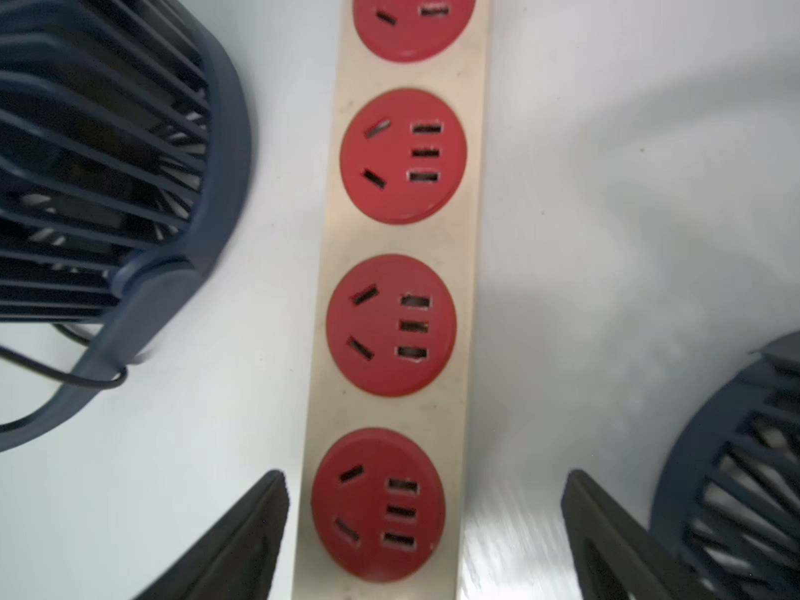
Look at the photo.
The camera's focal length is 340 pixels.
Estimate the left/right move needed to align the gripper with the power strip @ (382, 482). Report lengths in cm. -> 1.2 cm to the left
